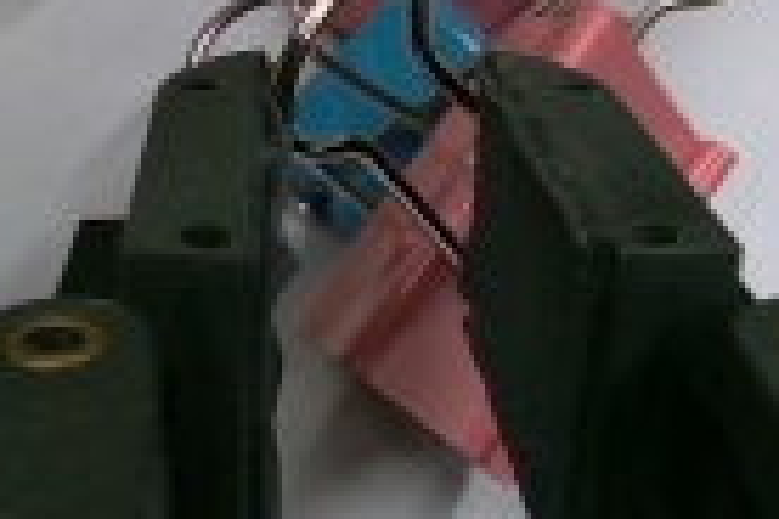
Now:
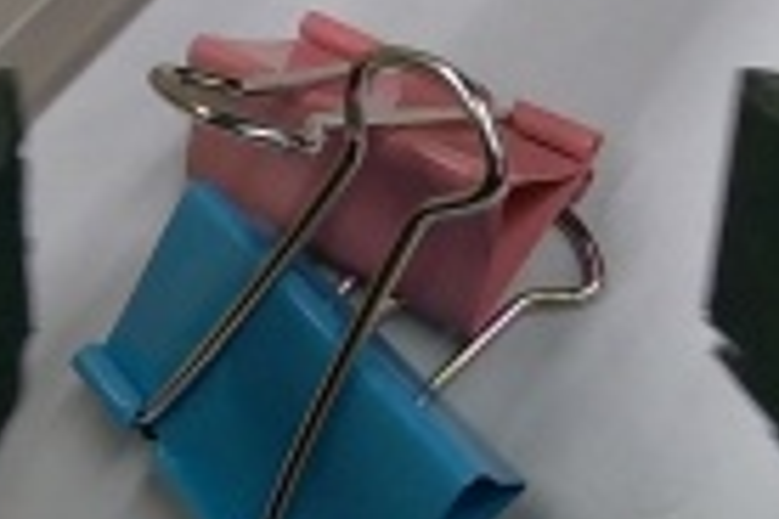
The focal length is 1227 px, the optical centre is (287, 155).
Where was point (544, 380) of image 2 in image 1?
hidden
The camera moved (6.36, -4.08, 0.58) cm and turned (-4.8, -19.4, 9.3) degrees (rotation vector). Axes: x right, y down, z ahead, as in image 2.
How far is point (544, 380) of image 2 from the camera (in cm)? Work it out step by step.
In image 1: hidden, so can't triangulate
Depth by eye ≈ 12.9 cm
